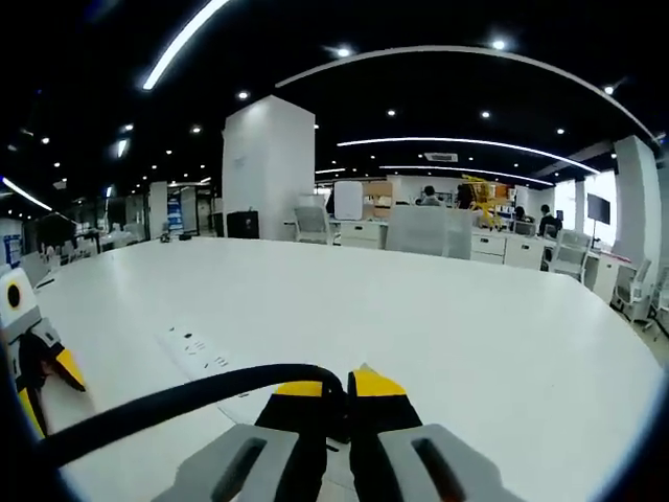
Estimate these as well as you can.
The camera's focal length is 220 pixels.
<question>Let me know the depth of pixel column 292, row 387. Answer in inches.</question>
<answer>3.7 in</answer>
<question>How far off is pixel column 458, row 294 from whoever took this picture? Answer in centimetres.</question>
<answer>32.8 cm</answer>
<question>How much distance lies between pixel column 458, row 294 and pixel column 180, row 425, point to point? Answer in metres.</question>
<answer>0.395 m</answer>
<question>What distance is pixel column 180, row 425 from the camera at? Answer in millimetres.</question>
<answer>94 mm</answer>
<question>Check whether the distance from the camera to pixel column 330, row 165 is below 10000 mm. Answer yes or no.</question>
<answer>yes</answer>
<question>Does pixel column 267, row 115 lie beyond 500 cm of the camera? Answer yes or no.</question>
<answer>no</answer>
